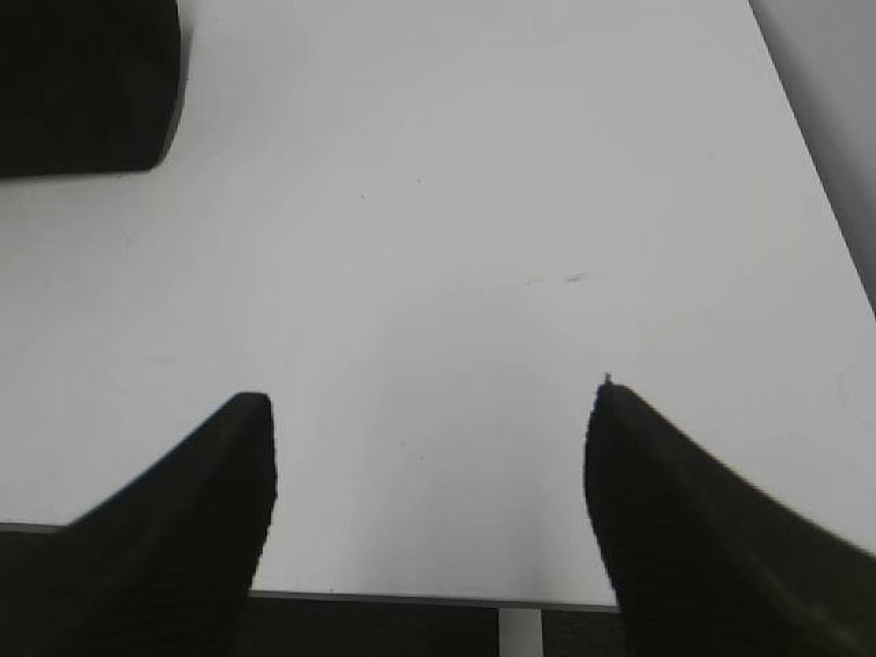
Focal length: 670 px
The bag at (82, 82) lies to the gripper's left.
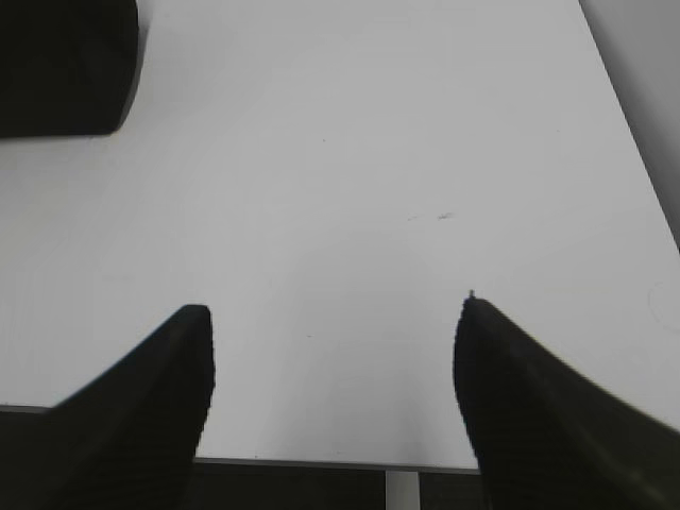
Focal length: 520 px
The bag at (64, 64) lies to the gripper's left.
